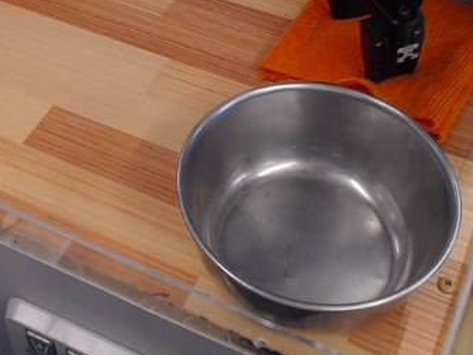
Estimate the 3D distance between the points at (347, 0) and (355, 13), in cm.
1.3
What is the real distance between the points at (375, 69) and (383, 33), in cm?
2.8
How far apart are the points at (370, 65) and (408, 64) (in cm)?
2.6
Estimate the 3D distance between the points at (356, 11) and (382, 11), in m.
0.08
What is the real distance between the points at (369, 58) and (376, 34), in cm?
2.1
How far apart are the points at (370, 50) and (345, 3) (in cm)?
7.1
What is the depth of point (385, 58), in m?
0.45
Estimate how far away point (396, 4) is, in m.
0.41
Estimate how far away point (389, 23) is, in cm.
42.3
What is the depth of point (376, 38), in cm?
42.8
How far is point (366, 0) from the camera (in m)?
0.45
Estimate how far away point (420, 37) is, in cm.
43.4
